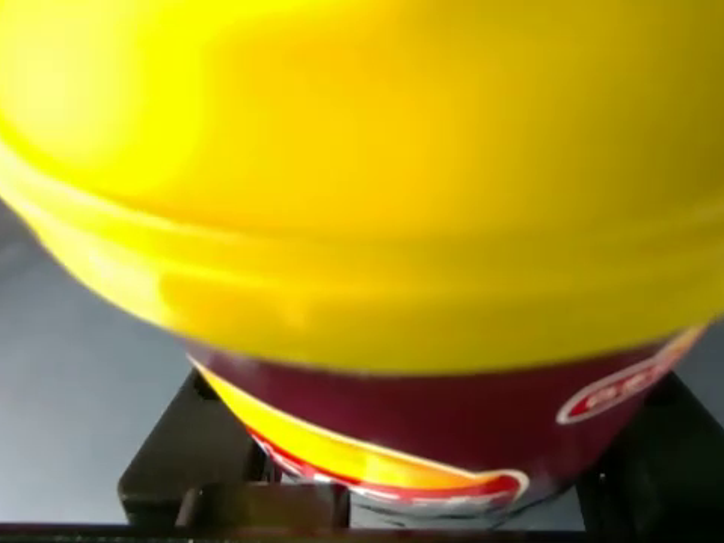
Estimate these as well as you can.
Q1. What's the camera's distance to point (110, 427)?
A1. Depth: 27 cm.

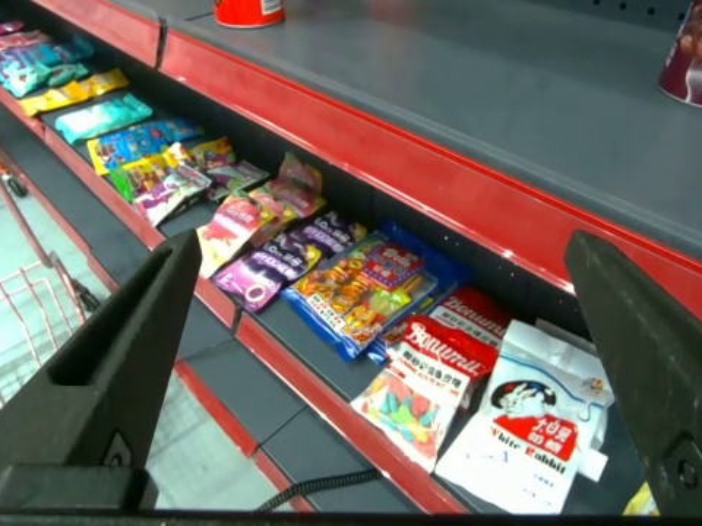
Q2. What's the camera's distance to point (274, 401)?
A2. Depth: 109 cm.

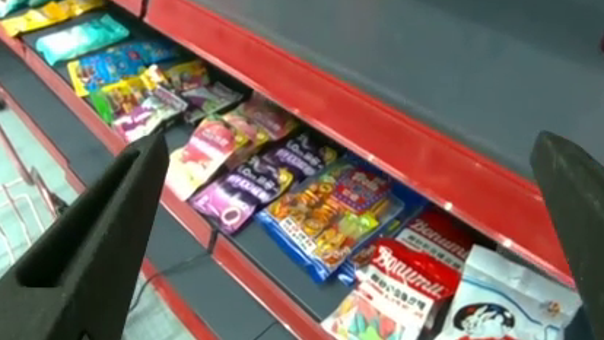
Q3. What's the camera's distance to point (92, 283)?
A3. Depth: 9 cm.

